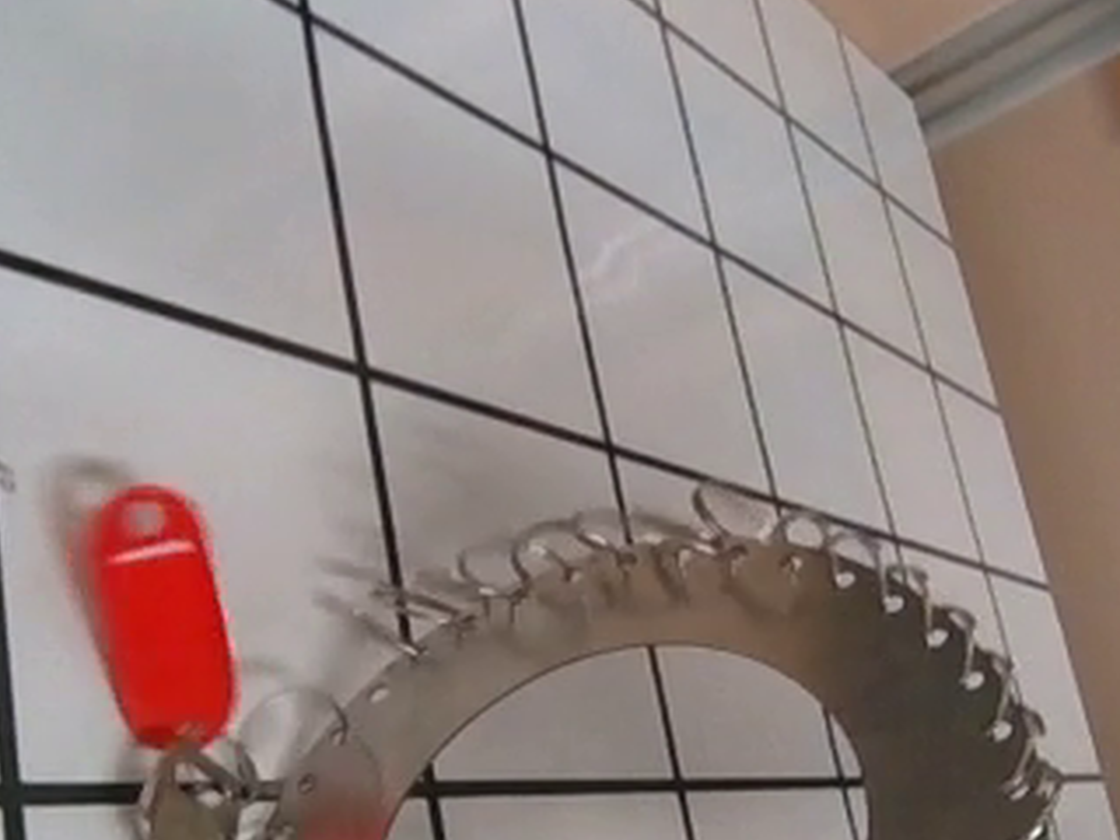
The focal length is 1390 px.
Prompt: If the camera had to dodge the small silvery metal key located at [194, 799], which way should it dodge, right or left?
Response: Right.

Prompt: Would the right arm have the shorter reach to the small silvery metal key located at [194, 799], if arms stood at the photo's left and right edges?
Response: No.

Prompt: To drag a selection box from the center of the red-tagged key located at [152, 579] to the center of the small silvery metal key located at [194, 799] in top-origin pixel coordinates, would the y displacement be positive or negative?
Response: Positive.

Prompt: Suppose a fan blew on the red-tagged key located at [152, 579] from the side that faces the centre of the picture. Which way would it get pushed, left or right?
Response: Left.

